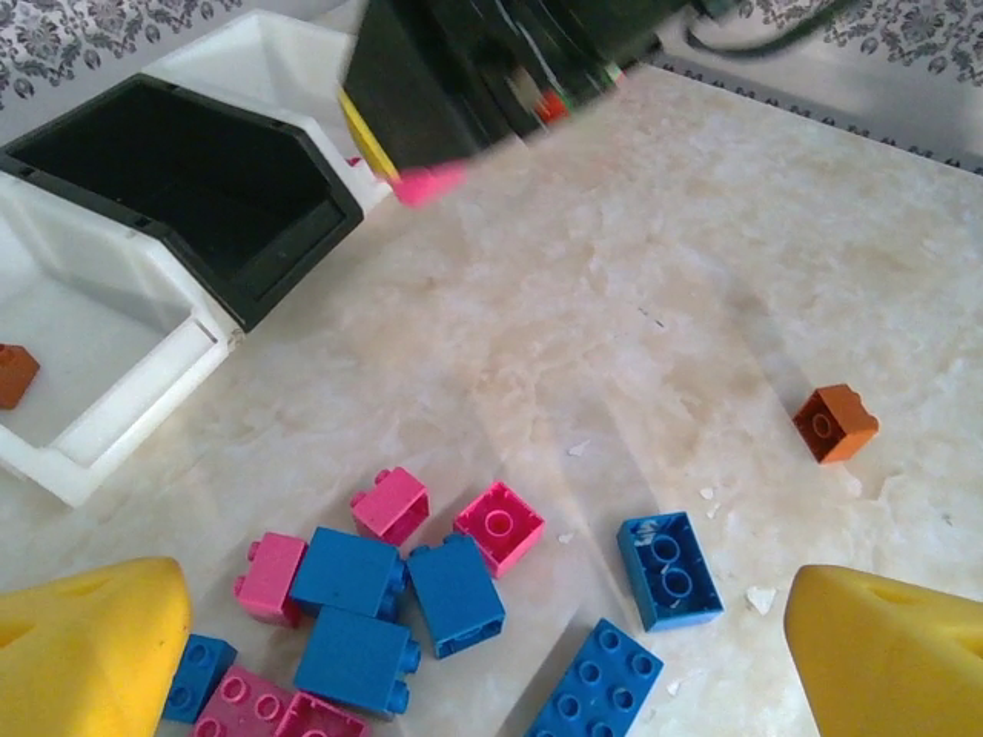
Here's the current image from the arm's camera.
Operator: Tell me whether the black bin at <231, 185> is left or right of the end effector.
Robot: left
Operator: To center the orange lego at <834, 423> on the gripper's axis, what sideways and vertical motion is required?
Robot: 18.6 cm to the right / 9.2 cm down
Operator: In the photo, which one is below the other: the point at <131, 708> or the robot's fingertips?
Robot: the point at <131, 708>
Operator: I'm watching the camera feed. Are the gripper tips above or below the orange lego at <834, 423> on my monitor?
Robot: below
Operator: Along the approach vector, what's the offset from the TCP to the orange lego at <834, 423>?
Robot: approx. 20.8 cm
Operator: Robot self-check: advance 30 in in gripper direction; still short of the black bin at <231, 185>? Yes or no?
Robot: no
